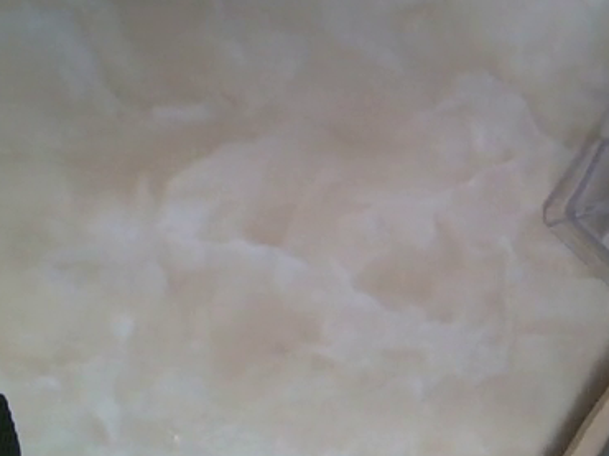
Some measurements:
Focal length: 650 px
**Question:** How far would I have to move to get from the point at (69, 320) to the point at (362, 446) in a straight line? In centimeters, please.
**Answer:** approximately 8.9 cm

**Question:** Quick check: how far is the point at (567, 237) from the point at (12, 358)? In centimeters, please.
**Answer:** approximately 16.2 cm

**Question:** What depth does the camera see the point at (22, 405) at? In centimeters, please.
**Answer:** approximately 15.9 cm

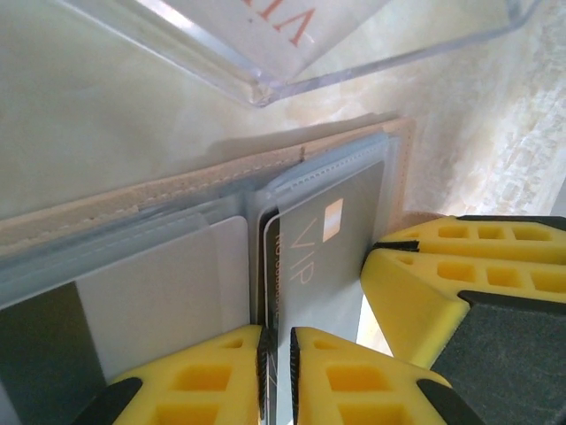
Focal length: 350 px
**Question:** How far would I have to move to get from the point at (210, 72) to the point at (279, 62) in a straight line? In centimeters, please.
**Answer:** approximately 1.4 cm

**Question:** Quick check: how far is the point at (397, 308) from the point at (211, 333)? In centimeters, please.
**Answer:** approximately 6.0 cm

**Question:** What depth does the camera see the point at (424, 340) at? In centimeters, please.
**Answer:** approximately 9.8 cm

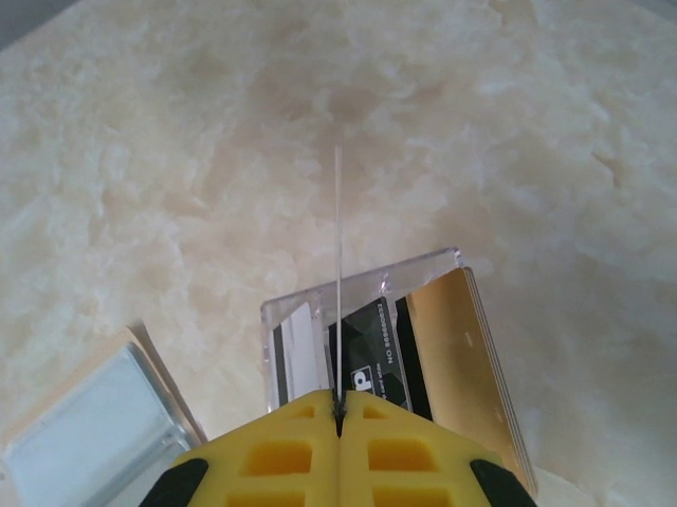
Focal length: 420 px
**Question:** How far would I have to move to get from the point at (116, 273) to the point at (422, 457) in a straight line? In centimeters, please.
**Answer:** approximately 28.8 cm

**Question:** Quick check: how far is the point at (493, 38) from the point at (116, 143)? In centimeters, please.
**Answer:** approximately 31.6 cm

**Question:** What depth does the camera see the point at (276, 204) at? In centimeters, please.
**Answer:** approximately 29.1 cm

